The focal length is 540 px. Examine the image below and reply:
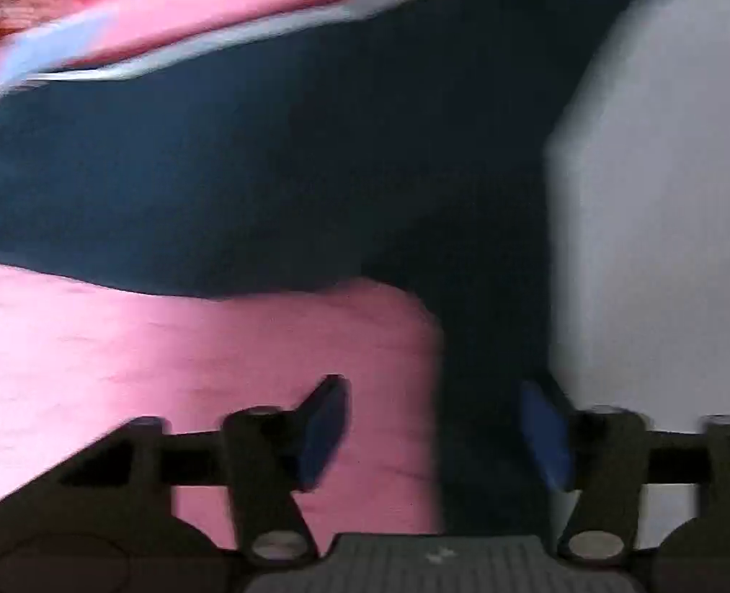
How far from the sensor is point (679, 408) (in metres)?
0.128

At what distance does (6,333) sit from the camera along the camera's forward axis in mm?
228

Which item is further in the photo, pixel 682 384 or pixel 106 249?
pixel 106 249

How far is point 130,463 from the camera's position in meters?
0.086

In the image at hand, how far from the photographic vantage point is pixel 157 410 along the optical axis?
187 mm

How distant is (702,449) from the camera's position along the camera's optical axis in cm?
7.4

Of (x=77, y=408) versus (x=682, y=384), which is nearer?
(x=682, y=384)

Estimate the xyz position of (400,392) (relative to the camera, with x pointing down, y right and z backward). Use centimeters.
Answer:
(3.2, 1.1, -17.5)

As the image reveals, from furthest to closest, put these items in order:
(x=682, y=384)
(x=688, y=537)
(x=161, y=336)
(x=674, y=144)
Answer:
(x=161, y=336) → (x=674, y=144) → (x=682, y=384) → (x=688, y=537)

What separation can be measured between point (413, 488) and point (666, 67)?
0.187 meters

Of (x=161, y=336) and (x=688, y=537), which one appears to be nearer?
(x=688, y=537)

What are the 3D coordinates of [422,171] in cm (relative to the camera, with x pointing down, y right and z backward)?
(-4.6, 2.1, -19.5)

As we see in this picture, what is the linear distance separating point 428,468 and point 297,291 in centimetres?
8.0

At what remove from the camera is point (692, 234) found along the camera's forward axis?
146 mm

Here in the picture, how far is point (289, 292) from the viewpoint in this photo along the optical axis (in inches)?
7.86

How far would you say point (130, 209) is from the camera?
0.232 meters

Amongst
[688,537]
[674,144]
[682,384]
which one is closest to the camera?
[688,537]

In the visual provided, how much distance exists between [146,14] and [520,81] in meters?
0.284

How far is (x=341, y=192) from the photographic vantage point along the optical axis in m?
0.203

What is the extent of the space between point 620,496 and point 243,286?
0.536ft

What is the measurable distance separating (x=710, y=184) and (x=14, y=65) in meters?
0.502

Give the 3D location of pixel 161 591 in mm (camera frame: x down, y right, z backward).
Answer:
(33, -24, -51)

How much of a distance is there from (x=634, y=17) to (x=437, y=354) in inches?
6.76
